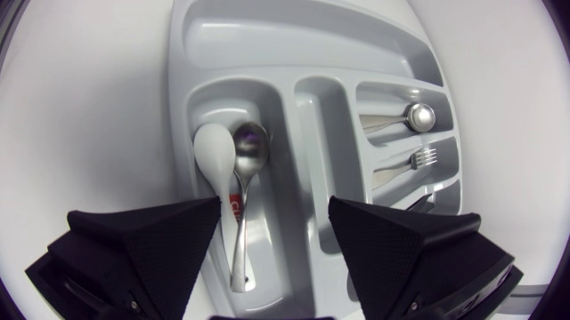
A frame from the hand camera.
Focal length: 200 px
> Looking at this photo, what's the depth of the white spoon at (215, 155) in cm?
12.5
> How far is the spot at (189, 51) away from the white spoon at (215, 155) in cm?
8.9
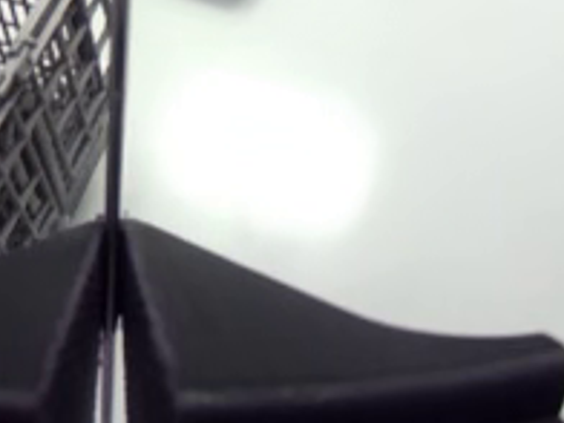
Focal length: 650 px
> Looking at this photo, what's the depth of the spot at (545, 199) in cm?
30.6
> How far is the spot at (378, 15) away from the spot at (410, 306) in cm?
16.0
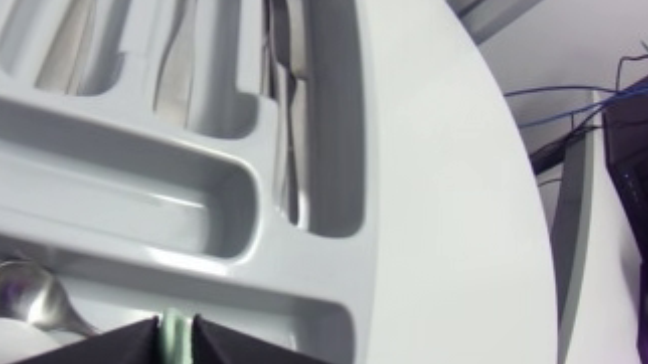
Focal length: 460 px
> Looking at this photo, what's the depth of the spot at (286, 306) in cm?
20.8
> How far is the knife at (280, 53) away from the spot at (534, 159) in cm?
93.7
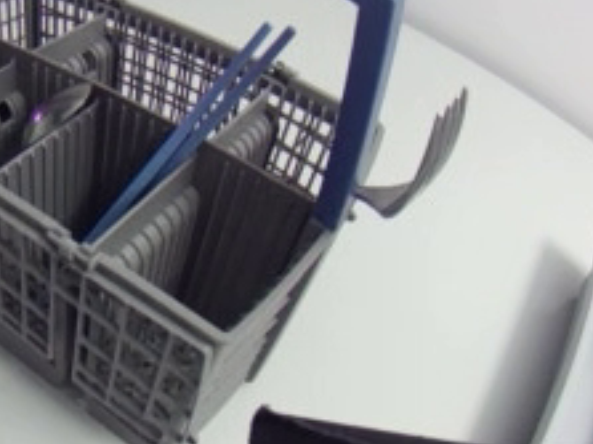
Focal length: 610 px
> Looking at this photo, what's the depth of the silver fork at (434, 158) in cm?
18.3
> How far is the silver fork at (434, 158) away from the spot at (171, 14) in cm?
43.0
